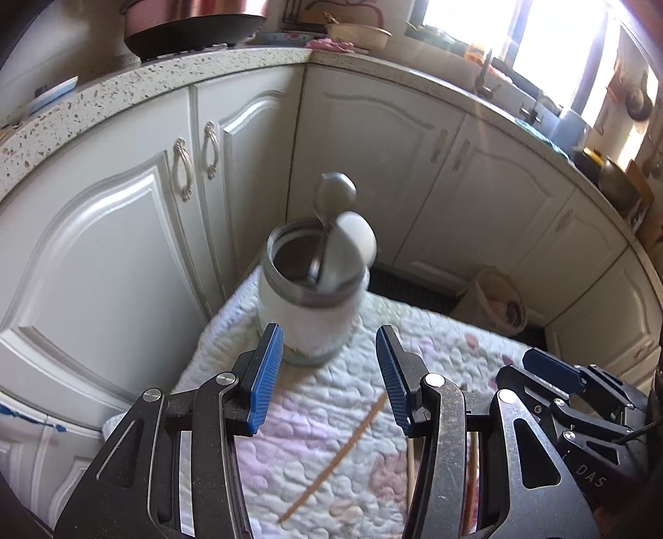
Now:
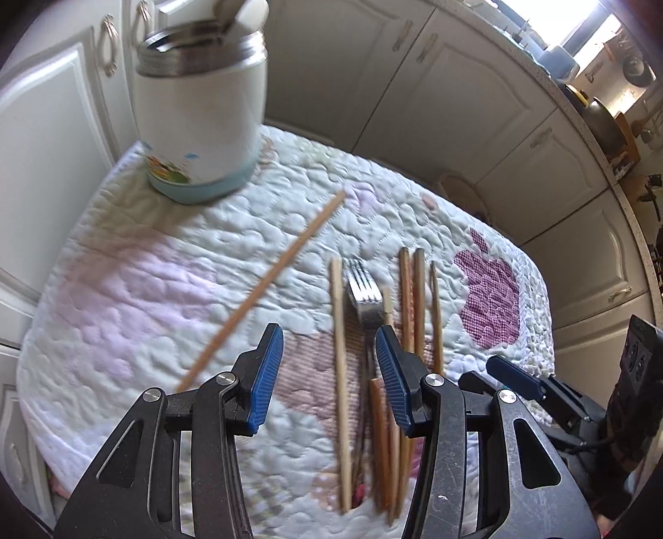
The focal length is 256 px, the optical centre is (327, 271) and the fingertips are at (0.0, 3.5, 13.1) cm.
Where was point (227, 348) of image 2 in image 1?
[340, 466]
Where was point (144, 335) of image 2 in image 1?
[278, 461]
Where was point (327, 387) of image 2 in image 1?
[401, 483]
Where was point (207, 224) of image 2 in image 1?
[318, 383]
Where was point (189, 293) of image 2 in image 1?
[312, 434]
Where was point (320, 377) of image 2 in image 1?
[398, 477]
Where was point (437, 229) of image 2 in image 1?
[477, 363]
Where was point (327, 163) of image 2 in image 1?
[398, 324]
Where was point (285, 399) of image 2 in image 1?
[376, 492]
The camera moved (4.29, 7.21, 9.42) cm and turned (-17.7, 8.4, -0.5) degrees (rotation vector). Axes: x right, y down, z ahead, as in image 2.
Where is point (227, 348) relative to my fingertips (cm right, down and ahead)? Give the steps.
In image 1: (340, 466)
Lens distortion: too large to triangulate
Depth by eye: about 15.1 cm
Right of the camera: about -6.5 cm
Down from the camera: about 5.0 cm
Offset = (right, down, depth) - fingertips = (-6.5, 5.0, 15.1) - (0.0, 3.5, 13.1) = (-6.5, 1.5, 2.0) cm
If I closed now, would that point be between the fingertips? no
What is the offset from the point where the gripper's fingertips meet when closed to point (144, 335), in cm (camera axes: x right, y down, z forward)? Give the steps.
In image 1: (278, 461)
Lens distortion: too large to triangulate
Depth by eye: about 13.5 cm
Right of the camera: about -12.2 cm
Down from the camera: about 4.3 cm
Offset = (right, down, depth) - fingertips = (-12.2, 4.3, 13.5) - (0.0, 3.5, 13.1) = (-12.2, 0.8, 0.4) cm
If I closed now, would that point be between the fingertips? no
